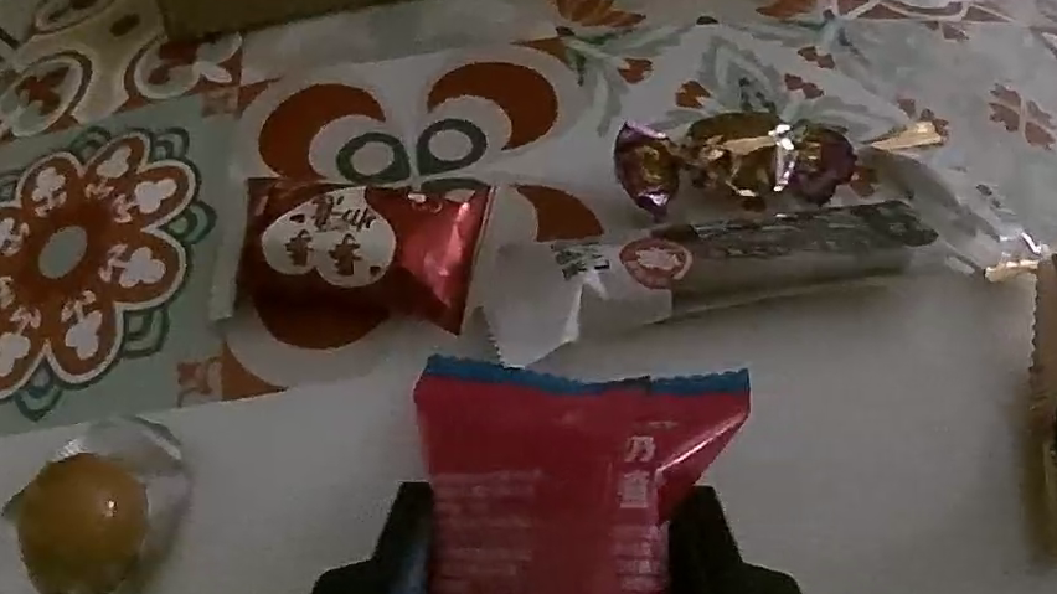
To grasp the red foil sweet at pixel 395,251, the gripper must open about 2.4 cm.
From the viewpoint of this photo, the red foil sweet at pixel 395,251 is 13.7 cm away.
